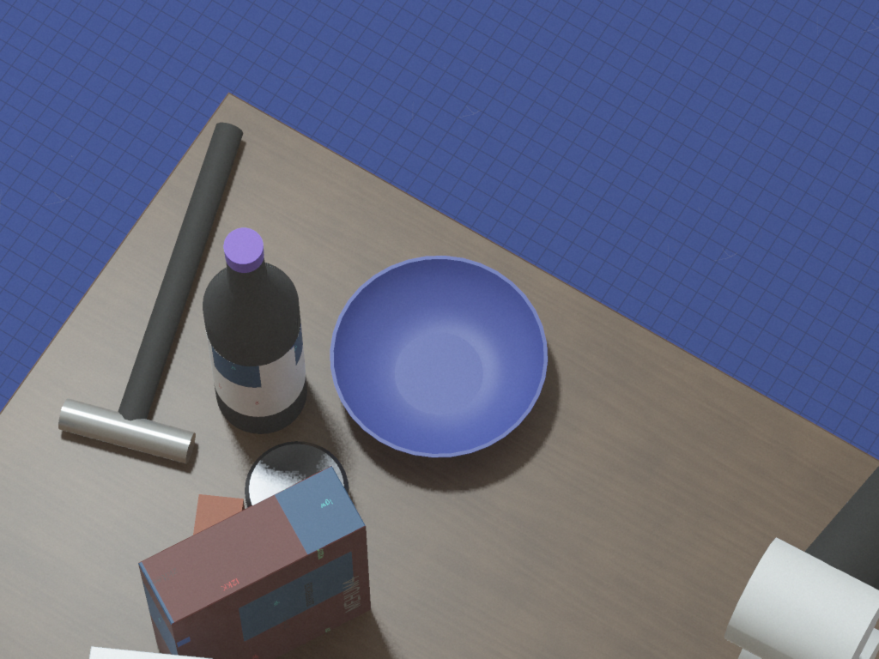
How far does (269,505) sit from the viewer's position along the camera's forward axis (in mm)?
2920

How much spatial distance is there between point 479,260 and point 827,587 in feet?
2.145

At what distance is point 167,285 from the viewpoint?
3185 mm

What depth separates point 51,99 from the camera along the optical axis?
4.292 m

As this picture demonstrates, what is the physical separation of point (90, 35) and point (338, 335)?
125.9cm

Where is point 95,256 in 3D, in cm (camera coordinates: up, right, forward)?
(8.0, -38.0, 421.8)

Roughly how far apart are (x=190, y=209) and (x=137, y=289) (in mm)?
81

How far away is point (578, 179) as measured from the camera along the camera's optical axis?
4.253 m

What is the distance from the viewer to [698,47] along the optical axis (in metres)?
4.315

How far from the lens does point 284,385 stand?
3080mm

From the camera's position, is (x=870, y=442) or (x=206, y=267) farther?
(x=870, y=442)

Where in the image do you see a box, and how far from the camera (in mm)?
(263, 576), 2898 mm

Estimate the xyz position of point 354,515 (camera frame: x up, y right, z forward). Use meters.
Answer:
(-0.142, -0.065, 2.917)

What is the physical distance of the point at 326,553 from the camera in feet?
9.584

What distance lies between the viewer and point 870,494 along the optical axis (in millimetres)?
2740

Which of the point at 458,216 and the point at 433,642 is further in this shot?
the point at 458,216

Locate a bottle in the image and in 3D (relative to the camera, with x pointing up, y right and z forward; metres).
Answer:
[255, 339], at (-0.008, -0.144, 2.981)

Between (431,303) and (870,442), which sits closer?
(431,303)

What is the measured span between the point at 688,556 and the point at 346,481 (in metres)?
0.286
